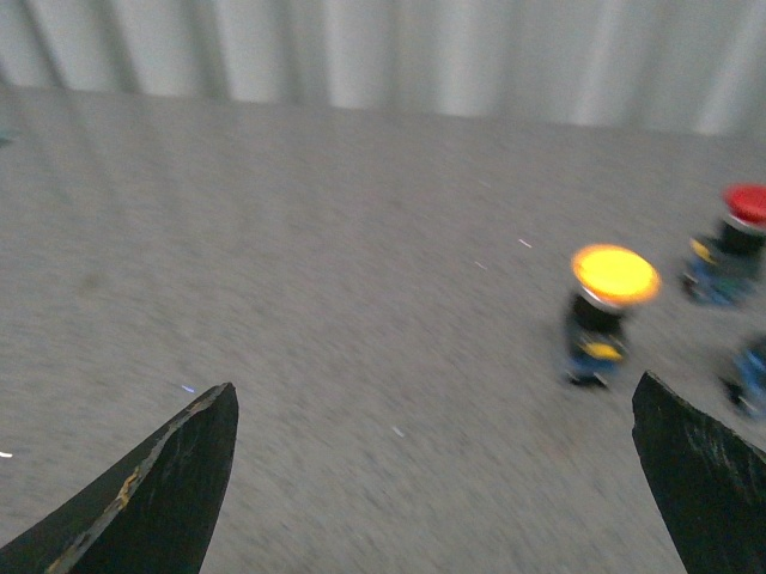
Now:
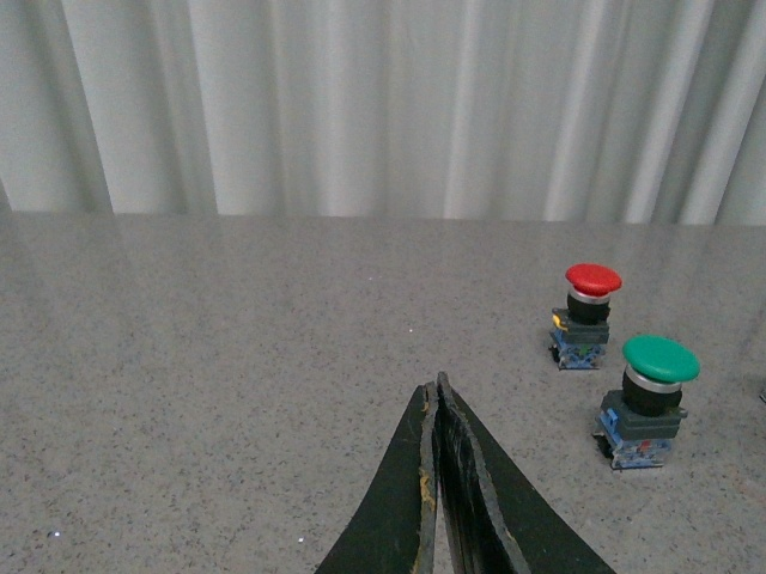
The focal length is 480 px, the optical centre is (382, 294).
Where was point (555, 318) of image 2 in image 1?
[699, 246]
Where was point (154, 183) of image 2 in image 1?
[272, 70]
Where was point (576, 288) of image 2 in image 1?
[734, 214]
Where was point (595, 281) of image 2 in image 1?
[758, 208]
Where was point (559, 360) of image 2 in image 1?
[693, 293]
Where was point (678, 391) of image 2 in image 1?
out of view
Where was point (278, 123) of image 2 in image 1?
[401, 6]
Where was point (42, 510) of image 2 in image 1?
[176, 367]
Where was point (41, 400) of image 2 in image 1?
[172, 272]
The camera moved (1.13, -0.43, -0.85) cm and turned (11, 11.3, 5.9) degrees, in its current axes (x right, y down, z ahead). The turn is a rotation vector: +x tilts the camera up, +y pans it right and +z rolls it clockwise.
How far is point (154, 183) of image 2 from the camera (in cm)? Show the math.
In image 1: (272, 70)
Lens distortion: small
Corrected for the turn = (272, 70) rotated by (-11, -11.3, -5.9) degrees = (159, 180)
Disparity in x = 159 - 154 = 5 px, too small to triangulate
Depth by eye: about 66.7 cm
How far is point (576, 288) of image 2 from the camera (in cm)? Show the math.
In image 1: (734, 214)
Lens distortion: small
Corrected for the turn = (734, 214) rotated by (-11, -11.3, -5.9) degrees = (597, 284)
Disparity in x = 597 - 576 = 21 px
Pixels from centre = 597 - 382 = 215 px
Depth = (focal length * move right - pixels from centre * move ahead) / disparity = (480 * 1.13 - 215 * (-0.85)) / 21 = (542.4 - (-182.75)) / 21 = 725.15 / 21 = 34.5 cm
